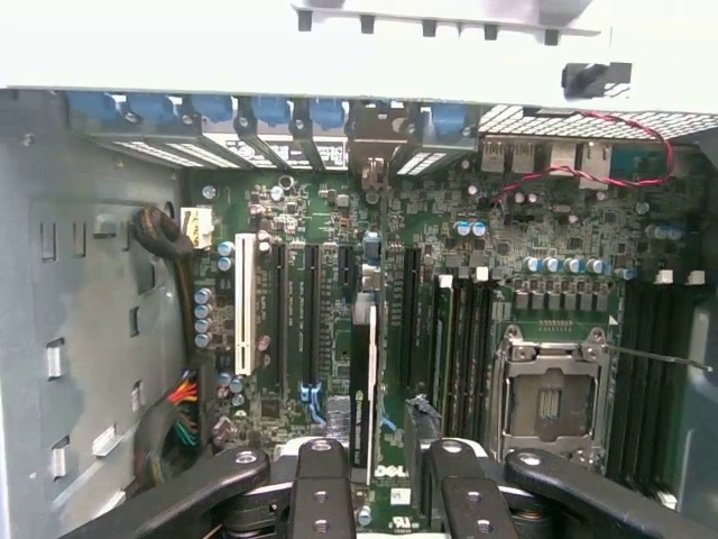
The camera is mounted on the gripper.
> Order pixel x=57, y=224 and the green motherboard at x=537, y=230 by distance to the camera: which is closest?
The nearer one is pixel x=57, y=224.
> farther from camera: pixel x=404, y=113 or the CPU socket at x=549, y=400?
Probably the CPU socket at x=549, y=400.
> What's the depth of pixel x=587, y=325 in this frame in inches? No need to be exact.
It's roughly 11 in from the lens.
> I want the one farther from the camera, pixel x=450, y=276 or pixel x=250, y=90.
It would be pixel x=450, y=276.
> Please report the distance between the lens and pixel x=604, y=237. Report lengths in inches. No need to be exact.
It's about 11 in away.
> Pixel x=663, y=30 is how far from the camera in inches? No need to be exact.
Its depth is about 11 in.
